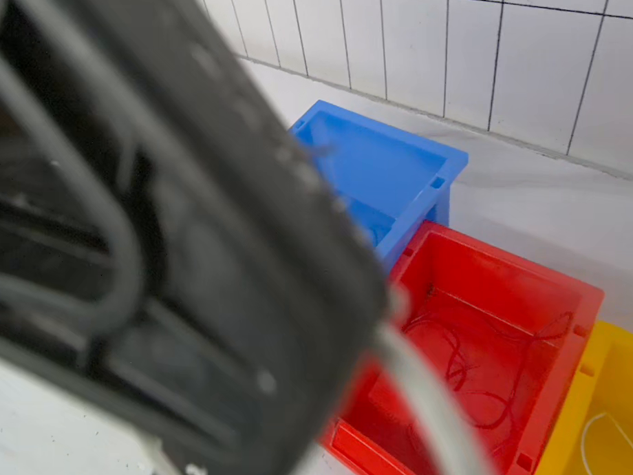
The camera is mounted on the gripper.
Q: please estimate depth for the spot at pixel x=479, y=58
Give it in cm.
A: 53.4 cm.
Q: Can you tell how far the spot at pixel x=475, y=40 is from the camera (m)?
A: 0.522 m.
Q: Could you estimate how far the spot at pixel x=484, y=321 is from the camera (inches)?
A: 17.6 in.
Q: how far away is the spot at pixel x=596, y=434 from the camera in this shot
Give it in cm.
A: 39.2 cm.
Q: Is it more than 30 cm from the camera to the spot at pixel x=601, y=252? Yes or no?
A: Yes.
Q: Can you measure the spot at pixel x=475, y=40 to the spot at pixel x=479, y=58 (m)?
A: 0.020 m.
